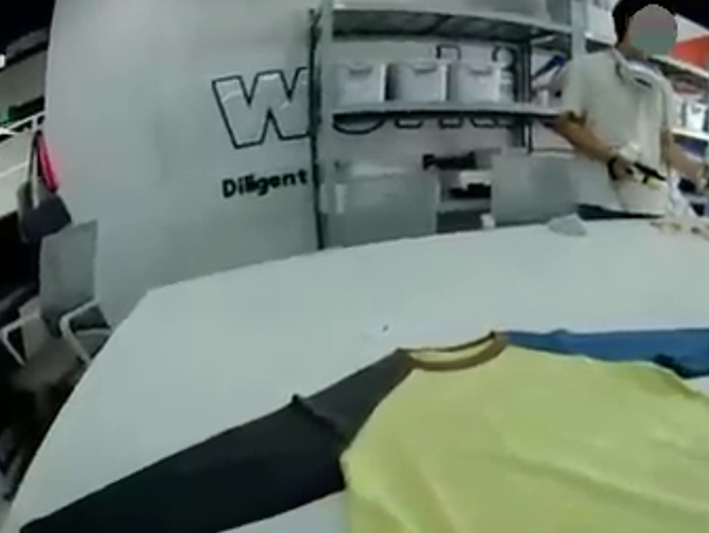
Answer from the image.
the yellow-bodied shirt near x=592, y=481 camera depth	251mm
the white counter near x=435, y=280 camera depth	788mm
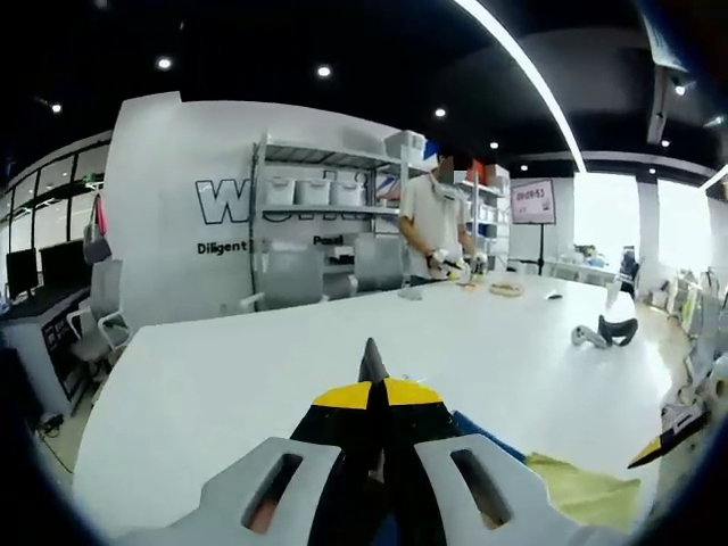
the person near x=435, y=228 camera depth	1381mm
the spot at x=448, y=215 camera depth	1383mm
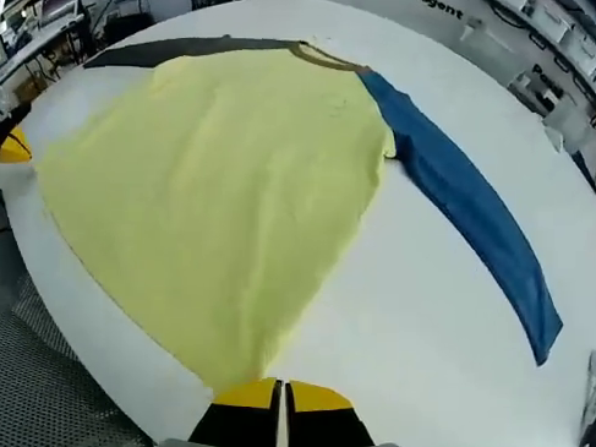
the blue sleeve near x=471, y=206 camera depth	226mm
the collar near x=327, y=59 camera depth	343mm
